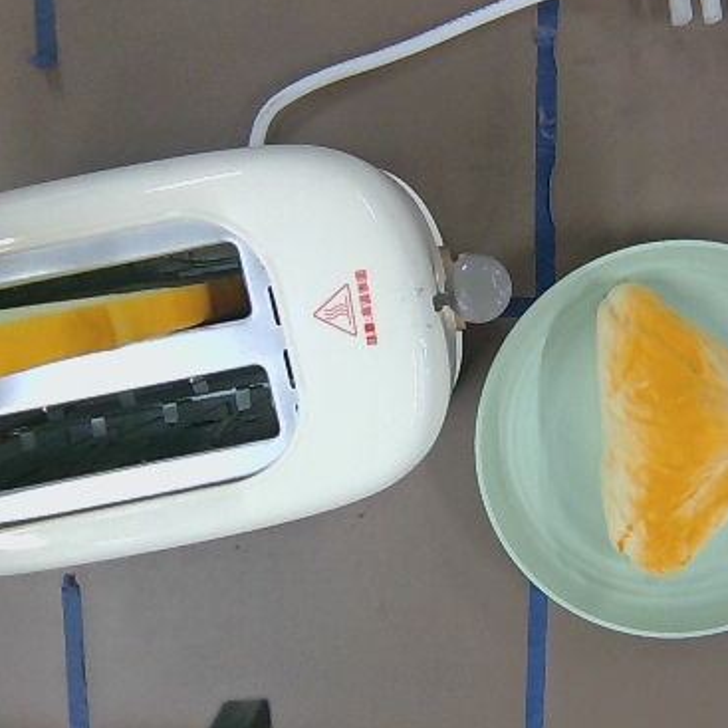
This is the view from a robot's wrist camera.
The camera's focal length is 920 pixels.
Question: Point to the grey knob, then give the depth in centimeters.
Answer: (477,282), 32.5cm

